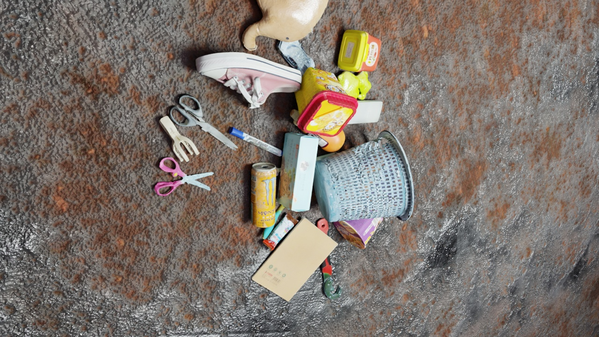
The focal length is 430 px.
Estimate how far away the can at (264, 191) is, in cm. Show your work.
Opposite edges: (264, 162), (262, 228)
Actual size ≈ 15.4 cm
Size in the image = √((264 - 262)² + (228 - 162)²) = 66 px
Distance = focal length × actual size / size in the image = 430 × 15.4 / 66 = 100.3 cm
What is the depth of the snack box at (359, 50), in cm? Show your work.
Opposite edges: (339, 50), (380, 50)
Actual size ≈ 9.6 cm
Size in the image = 380 - 339 = 41 px
Distance = focal length × actual size / size in the image = 430 × 9.6 / 41 = 100.7 cm
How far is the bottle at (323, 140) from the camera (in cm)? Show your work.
Opposite edges: (289, 115), (345, 140)
Actual size ≈ 14.4 cm
Size in the image = √((345 - 289)² + (140 - 115)²) = 61 px
Distance = focal length × actual size / size in the image = 430 × 14.4 / 61 = 101.5 cm
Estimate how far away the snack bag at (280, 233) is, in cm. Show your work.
Opposite edges: (292, 216), (266, 245)
Actual size ≈ 9.9 cm
Size in the image = √((292 - 266)² + (245 - 216)²) = 39 px
Distance = focal length × actual size / size in the image = 430 × 9.9 / 39 = 109.2 cm
